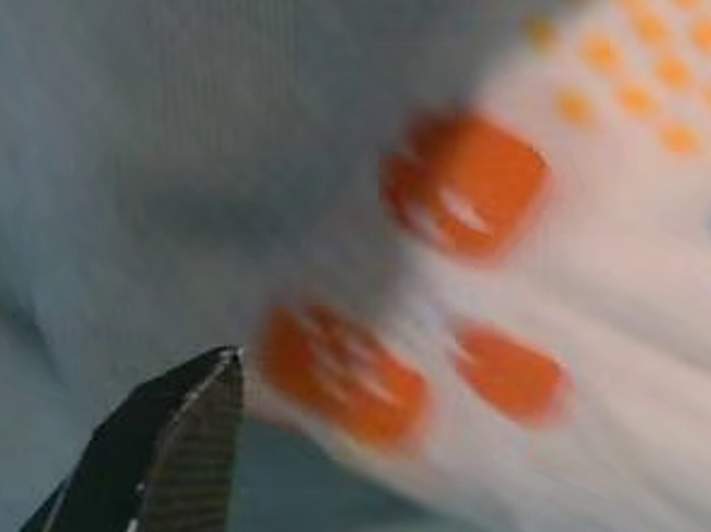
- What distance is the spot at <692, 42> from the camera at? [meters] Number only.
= 0.200
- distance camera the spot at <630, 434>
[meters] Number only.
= 0.191
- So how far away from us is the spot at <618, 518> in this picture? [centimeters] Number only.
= 19.5
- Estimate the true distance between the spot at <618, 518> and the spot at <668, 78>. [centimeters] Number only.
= 9.2
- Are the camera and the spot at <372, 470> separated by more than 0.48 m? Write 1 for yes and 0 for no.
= 0
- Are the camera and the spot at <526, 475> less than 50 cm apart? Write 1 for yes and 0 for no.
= 1
